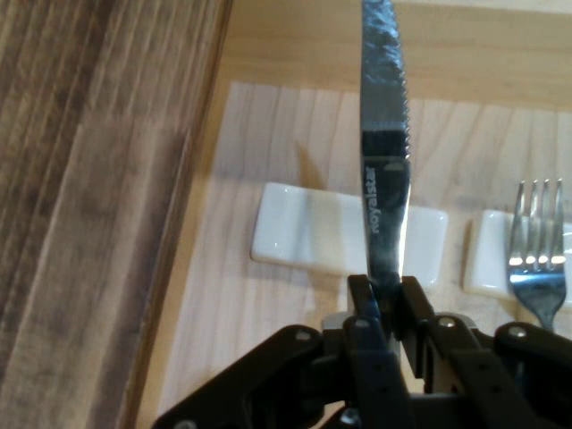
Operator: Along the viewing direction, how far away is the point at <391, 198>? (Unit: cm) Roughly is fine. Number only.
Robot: 16
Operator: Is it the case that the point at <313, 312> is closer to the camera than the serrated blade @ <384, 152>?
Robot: no
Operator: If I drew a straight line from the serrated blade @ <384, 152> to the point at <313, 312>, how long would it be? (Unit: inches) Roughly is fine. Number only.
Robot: 7
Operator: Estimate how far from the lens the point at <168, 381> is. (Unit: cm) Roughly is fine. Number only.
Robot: 30
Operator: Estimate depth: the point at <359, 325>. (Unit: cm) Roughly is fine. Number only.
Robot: 14
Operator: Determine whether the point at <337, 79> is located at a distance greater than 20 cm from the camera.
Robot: yes
